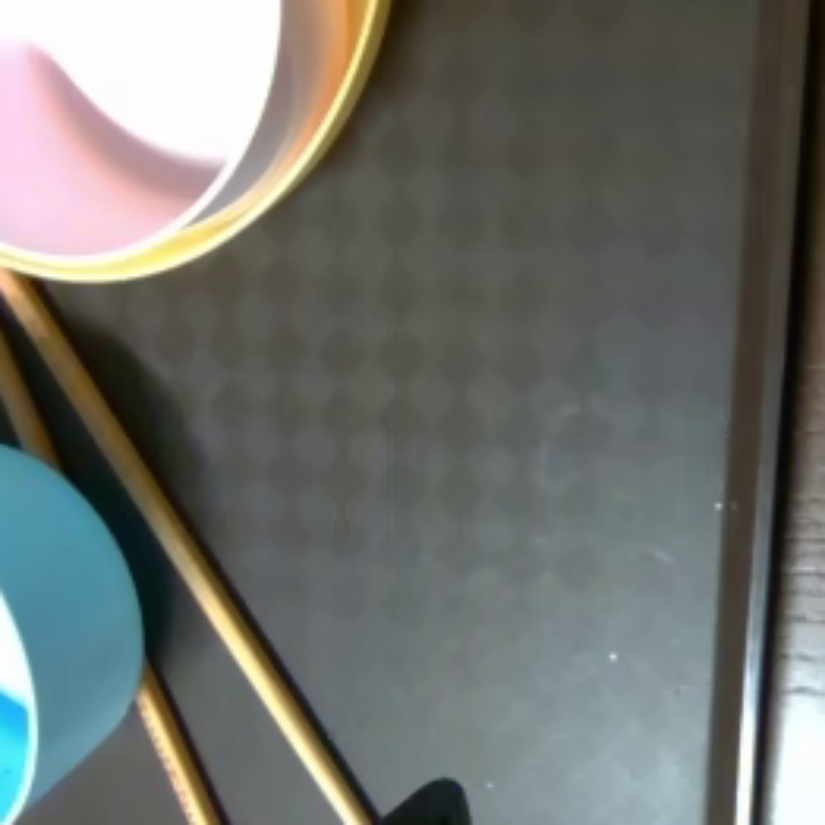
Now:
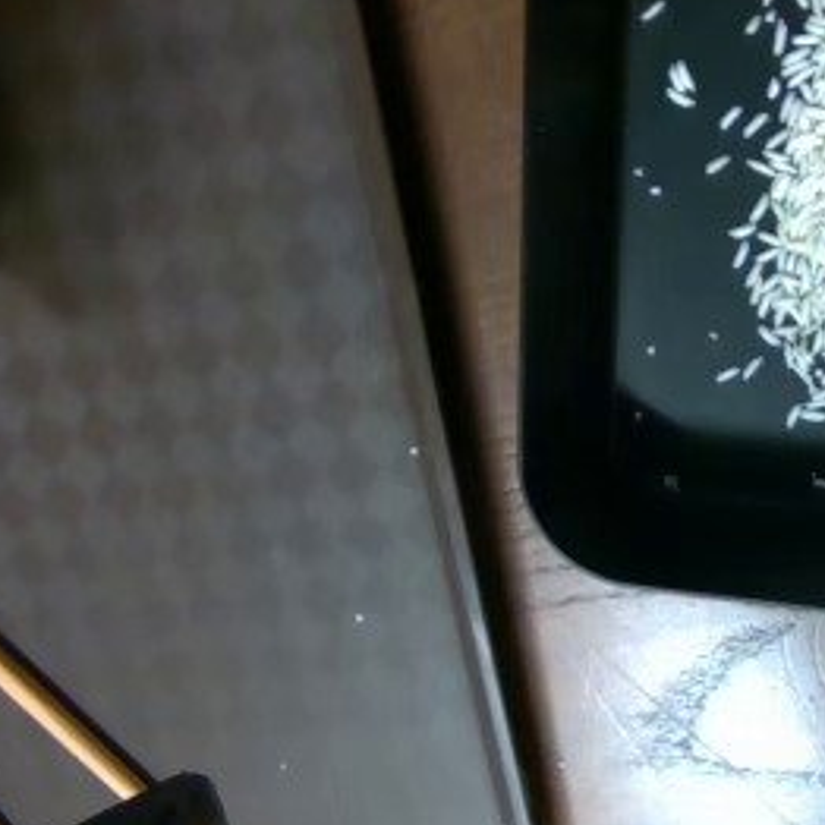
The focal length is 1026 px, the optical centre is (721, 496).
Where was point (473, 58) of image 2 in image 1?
out of view
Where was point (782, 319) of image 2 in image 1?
out of view
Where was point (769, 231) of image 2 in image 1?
out of view
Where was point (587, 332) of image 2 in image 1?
out of view
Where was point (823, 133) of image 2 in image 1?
out of view
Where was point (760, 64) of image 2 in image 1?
out of view
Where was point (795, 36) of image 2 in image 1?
out of view
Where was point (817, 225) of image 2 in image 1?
out of view
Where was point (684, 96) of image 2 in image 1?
out of view
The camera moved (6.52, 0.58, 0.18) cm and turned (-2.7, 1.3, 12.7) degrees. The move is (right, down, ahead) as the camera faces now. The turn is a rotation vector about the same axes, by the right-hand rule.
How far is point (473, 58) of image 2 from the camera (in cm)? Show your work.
In image 1: out of view, so can't triangulate
Depth: about 23.5 cm
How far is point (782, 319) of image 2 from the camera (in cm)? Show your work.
In image 1: out of view, so can't triangulate
Depth: about 24.0 cm
